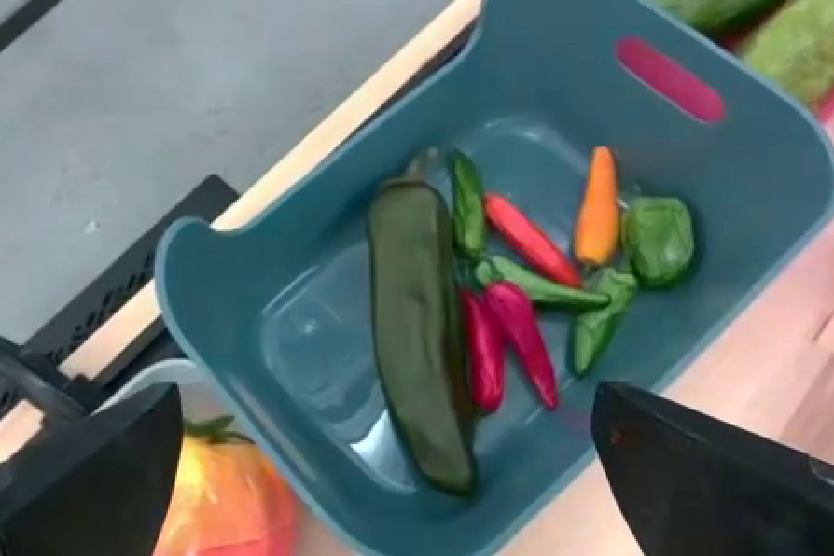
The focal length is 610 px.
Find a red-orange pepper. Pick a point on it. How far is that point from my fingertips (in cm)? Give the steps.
Where the fingertips would meet: pixel (389, 414), depth ≈ 11.0 cm
Red-orange pepper: pixel (519, 230), depth ≈ 26.1 cm
Forward = object depth - fingertip depth = 26.1 - 11.0 = 15.1 cm
Right of the fingertips ≈ 7.0 cm
Down from the fingertips ≈ -5.3 cm
Straight-line distance = sqrt(forward^2 + right^2 + down^2) = sqrt(15.1^2 + 7.0^2 + (-5.3)^2) = 17.5 cm
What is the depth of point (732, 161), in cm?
22.4
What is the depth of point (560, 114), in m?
0.274
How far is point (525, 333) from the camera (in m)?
0.244
